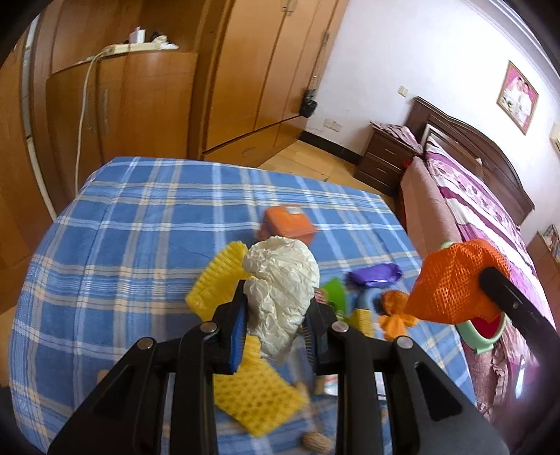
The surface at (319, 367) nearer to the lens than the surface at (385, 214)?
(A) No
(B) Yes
(B) Yes
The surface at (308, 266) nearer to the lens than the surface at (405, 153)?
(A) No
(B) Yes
(B) Yes
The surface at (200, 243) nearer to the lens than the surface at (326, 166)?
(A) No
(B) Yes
(B) Yes
